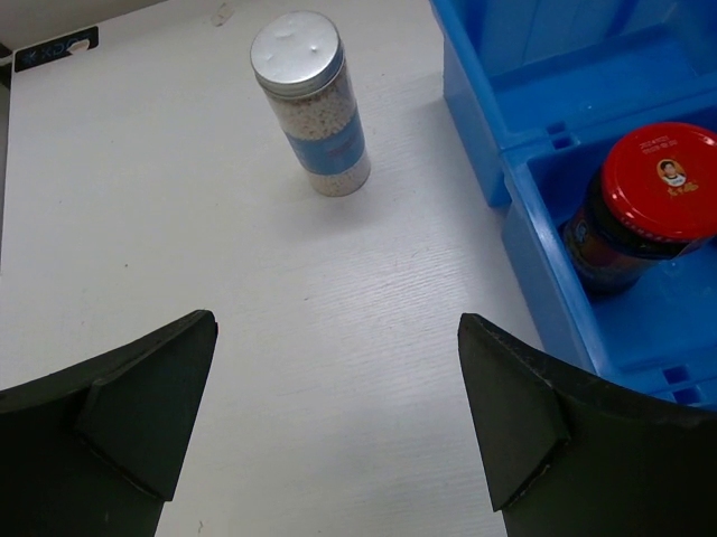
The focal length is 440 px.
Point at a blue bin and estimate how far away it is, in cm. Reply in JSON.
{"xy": [551, 78], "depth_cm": 39.8}
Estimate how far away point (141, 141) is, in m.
0.459
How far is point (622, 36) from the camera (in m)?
0.397
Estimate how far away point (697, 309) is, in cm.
32.1
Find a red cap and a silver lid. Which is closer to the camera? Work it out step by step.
Red cap: pixel (661, 170), depth ≈ 21.9 cm
Silver lid: pixel (297, 50), depth ≈ 26.8 cm
Compare the depths: 21.9 < 26.8
Closer to the camera: red cap
